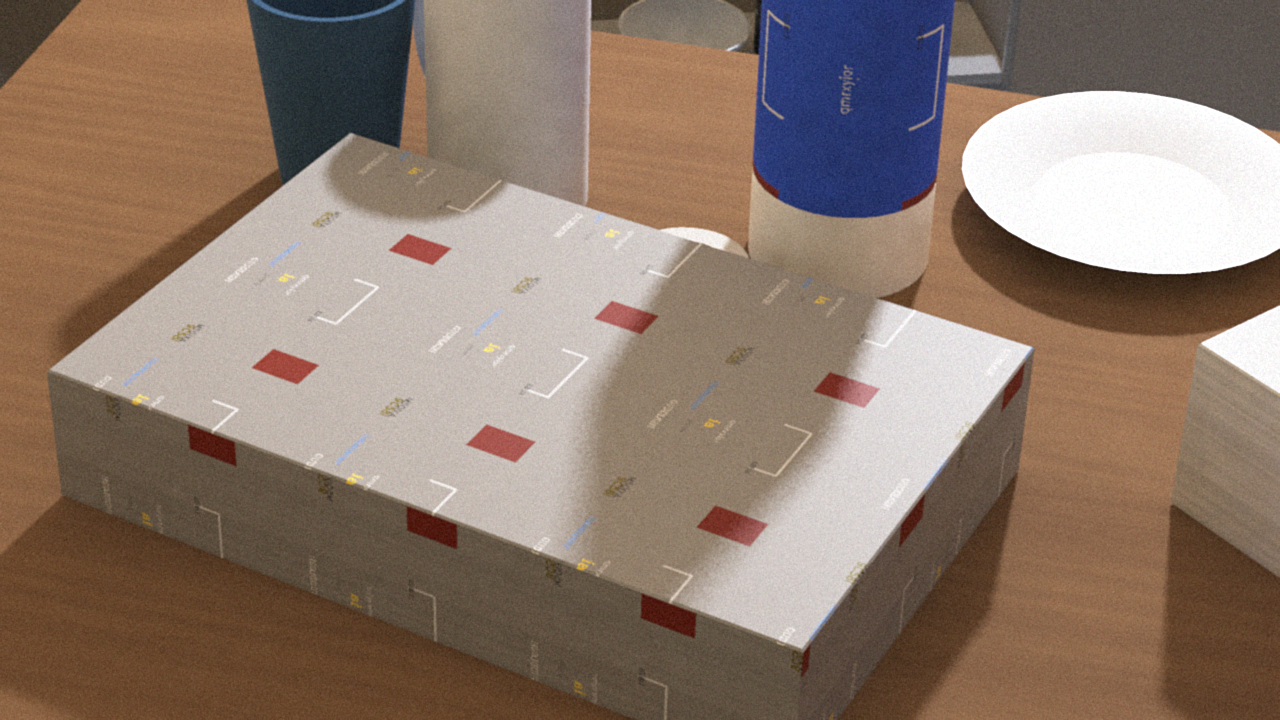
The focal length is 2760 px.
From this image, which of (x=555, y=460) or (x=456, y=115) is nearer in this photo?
(x=555, y=460)

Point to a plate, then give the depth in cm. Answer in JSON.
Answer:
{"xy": [1129, 181], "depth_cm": 120.6}

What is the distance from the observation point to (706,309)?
3.350 feet

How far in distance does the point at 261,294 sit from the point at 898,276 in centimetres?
27.0

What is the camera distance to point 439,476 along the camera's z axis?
934 mm

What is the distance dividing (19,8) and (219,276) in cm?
220.2

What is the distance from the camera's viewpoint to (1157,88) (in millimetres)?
3047

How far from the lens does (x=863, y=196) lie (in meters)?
1.102

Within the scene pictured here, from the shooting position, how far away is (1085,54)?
10.194 feet

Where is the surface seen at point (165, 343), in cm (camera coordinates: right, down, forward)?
(-17.1, -0.6, 99.4)

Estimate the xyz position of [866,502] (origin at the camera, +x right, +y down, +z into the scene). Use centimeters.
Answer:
(7.6, 4.8, 92.9)

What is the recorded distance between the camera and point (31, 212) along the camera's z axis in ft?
3.838

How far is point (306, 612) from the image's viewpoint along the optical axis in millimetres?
962

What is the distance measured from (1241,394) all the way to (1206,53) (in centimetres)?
221.4

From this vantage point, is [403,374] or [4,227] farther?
[4,227]

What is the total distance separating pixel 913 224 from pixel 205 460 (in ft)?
1.054

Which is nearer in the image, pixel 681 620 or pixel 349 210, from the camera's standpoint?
pixel 681 620

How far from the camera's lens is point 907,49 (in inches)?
42.04
